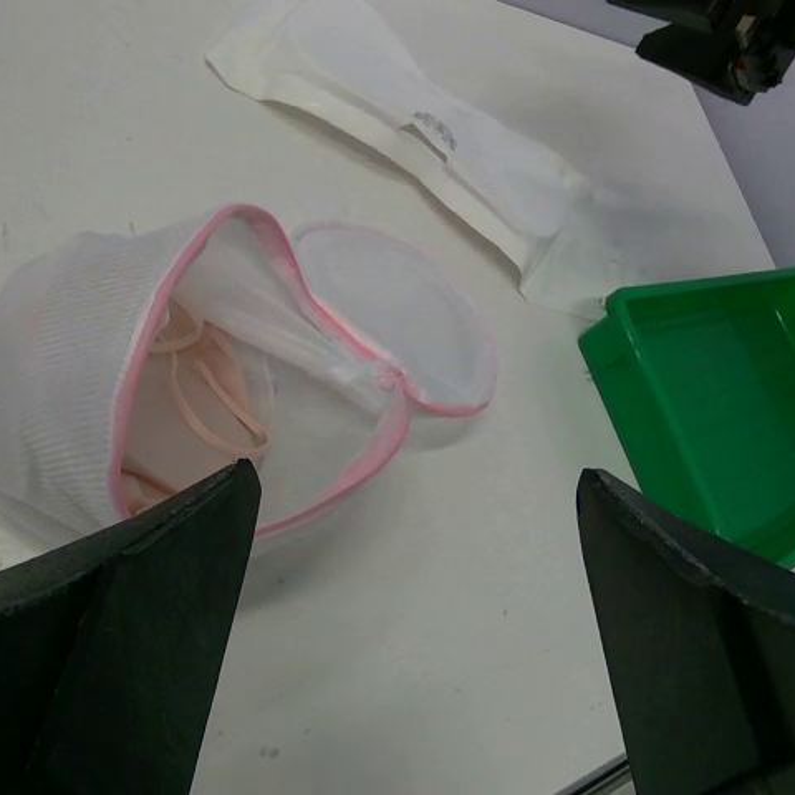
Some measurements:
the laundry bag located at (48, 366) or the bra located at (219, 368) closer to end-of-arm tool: The laundry bag.
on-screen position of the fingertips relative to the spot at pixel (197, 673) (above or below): Above.
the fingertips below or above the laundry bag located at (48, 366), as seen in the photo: Below.
